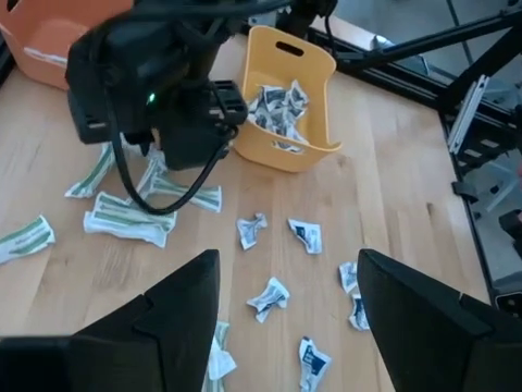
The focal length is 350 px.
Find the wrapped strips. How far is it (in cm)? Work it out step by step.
Pixel: (131, 212)
Edge pixels: (92, 211), (170, 232)
Size in the image = √((170 - 92)² + (232 - 211)²) = 81 px
Actual size ≈ 8.2 cm
Depth = focal length · actual size / size in the image = 350 · 8.2 / 81 = 35.4 cm
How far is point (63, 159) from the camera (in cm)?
38.7
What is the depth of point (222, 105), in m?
0.331
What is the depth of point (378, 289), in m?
0.091
